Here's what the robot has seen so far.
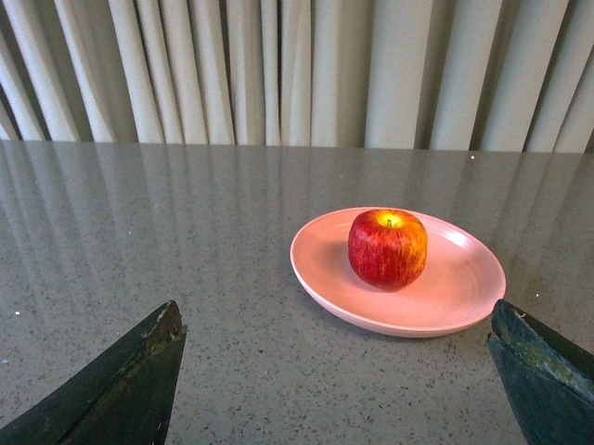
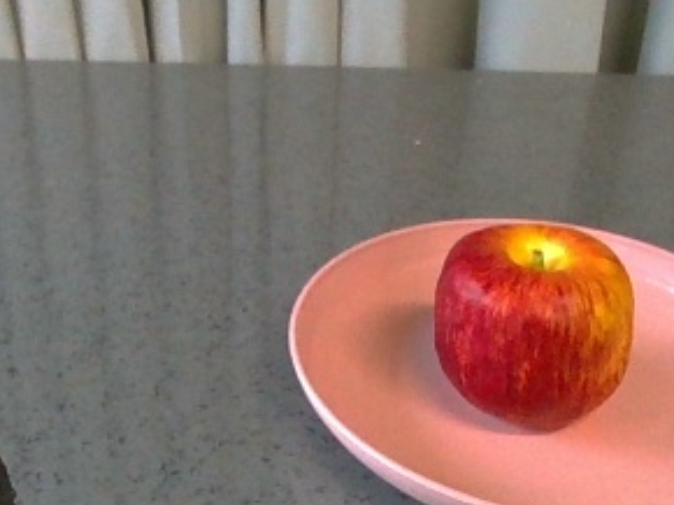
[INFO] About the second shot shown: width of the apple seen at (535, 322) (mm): 67
